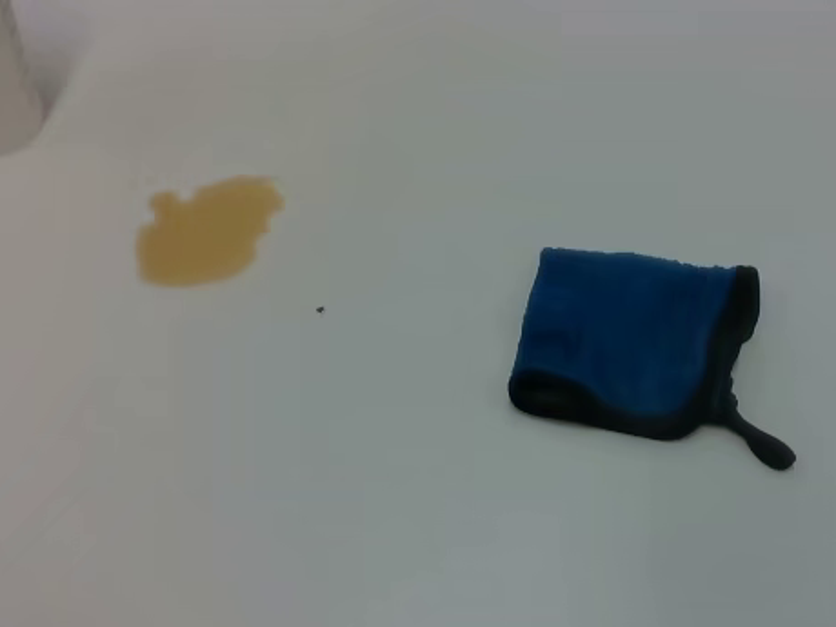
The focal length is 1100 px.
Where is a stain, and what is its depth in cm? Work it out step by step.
Location: (208, 231)
Edge pixels: (134, 248), (273, 219)
Span in the image = sqrt((273 - 134)^2 + (248 - 219)^2) = 142 px
Physical span: about 7.6 cm
Depth = focal length * physical span / span in the image = 1100 * 7.6 / 142 = 58.9 cm
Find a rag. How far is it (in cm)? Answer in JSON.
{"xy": [635, 346], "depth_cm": 55.7}
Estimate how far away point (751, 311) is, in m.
0.569
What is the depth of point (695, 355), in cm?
54.9
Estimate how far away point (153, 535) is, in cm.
51.6
